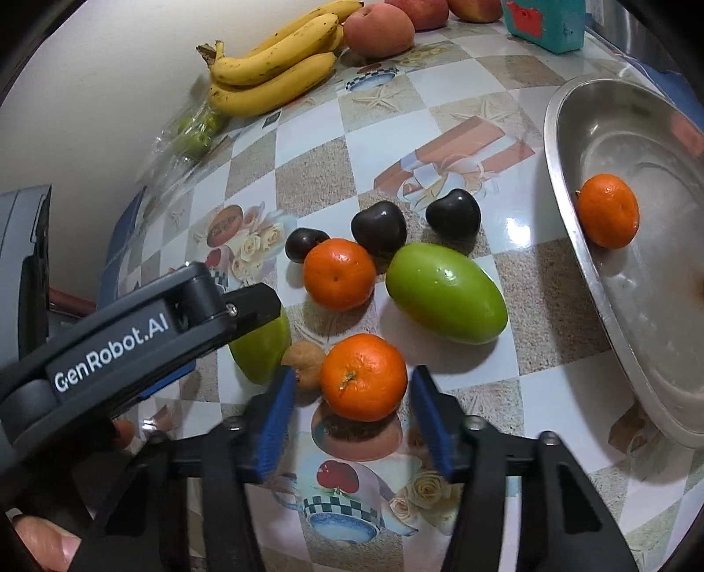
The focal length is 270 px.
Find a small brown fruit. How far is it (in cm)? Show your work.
Position in the image: (304, 356)
Endpoints: (297, 388), (306, 341)
Apparent size = √((306 − 297)² + (388 − 341)²) = 48 px
Physical size ≈ 2.4 cm
Distance from the camera = focal length × physical size / apparent size = 270 × 2.4 / 48 = 13.5 cm
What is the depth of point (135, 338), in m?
0.05
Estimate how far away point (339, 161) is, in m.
0.17
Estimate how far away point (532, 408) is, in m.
0.10
